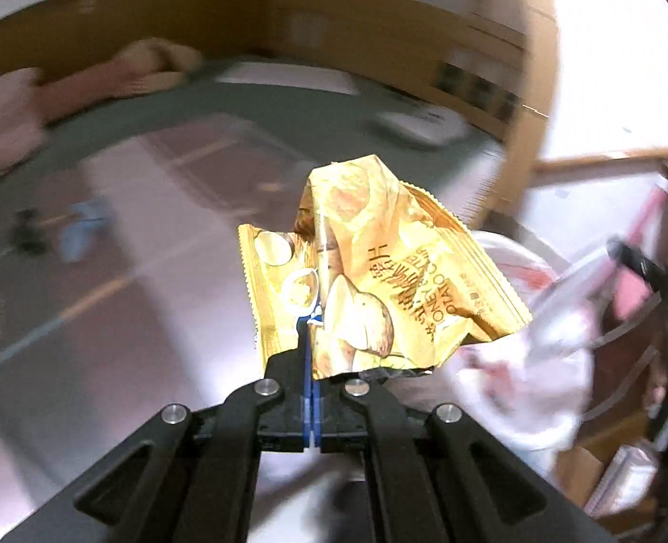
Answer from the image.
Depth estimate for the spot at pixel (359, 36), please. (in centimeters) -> about 104.0 centimeters
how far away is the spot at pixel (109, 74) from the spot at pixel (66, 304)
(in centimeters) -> about 90.8 centimeters
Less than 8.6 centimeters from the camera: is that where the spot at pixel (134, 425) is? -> nope
